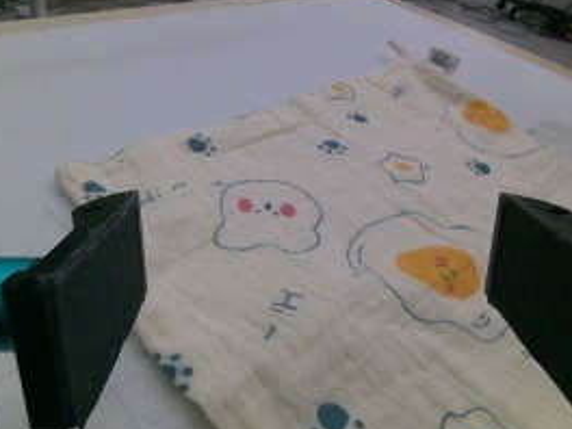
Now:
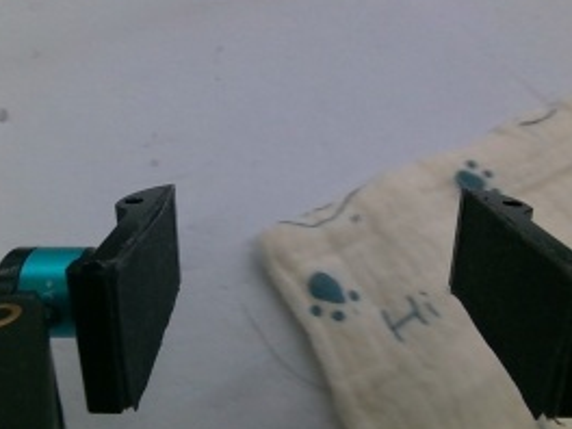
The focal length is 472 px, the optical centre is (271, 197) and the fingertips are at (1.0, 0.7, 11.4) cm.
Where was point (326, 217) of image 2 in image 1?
[102, 160]
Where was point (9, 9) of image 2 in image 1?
out of view
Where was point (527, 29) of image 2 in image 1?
[252, 75]
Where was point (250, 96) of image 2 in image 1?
[63, 109]
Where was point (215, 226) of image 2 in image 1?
[30, 171]
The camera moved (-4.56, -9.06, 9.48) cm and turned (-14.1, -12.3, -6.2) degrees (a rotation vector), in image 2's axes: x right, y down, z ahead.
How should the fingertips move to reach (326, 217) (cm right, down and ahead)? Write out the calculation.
Match in image 1: (102, 160)
Lens distortion: small
Without the rotation = (102, 160) rotated by (14.1, 12.3, 6.2) degrees = (215, 30)
Shift in y = 30 - 217 = -187 px
Pixels from centre = 30 - 197 = -167 px
Depth = (focal length * move down - pixels from centre * move ahead) / shift = (472 * (-9.06) - (-167) * 9.48) / (-187) = (-4276.32 - (-1583.16)) / (-187) = -2693.16 / (-187) = 14.4 cm
Right of the camera = (x - centre x) * depth / focal length = (326 - 271) * 14.4 / 472 = 1.7 cm
Down from the camera = (y - centre y) * depth / focal length = (217 - 197) * 14.4 / 472 = 0.6 cm
From the fingertips = (right, down, depth) - fingertips = (1.7, 0.6, 14.4) - (1.0, 0.7, 11.4) = (0.7, -0.1, 3.0) cm
If I closed now, would that point be between the fingertips? no
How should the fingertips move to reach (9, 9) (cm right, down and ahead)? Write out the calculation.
Match in image 1: out of view, so can't triangulate
Depth: about 19.9 cm
Right of the camera = (x - centre x) * depth / focal length = (9 - 271) * 19.9 / 472 = -11.0 cm
Down from the camera = (y - centre y) * depth / focal length = (9 - 197) * 19.9 / 472 = -7.9 cm
From the fingertips = (right, down, depth) - fingertips = (-11.0, -7.9, 19.9) - (1.0, 0.7, 11.4) = (-12.0, -8.6, 8.5) cm
If I closed now, would that point be between the fingertips? no
